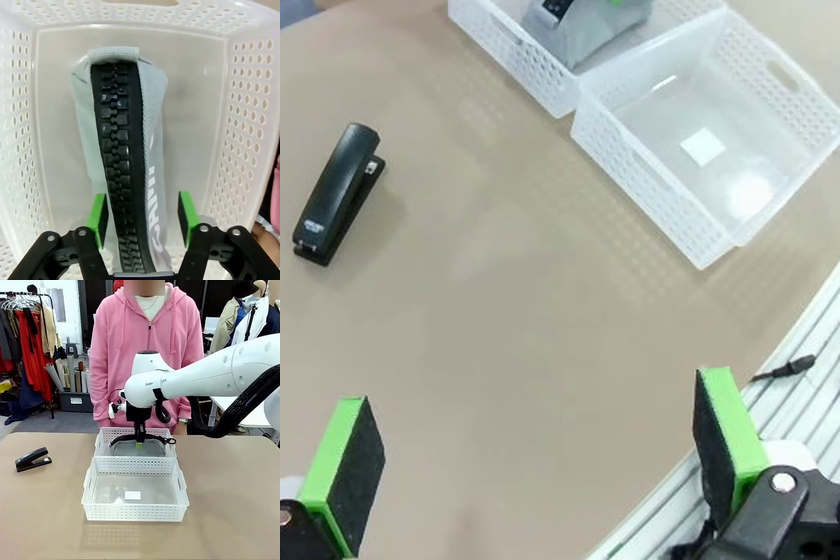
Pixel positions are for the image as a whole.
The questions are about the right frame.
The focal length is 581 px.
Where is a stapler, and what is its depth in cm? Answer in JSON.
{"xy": [338, 194], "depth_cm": 46.1}
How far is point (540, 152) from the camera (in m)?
0.573
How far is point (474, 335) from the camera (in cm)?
47.1
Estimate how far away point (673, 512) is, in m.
0.542
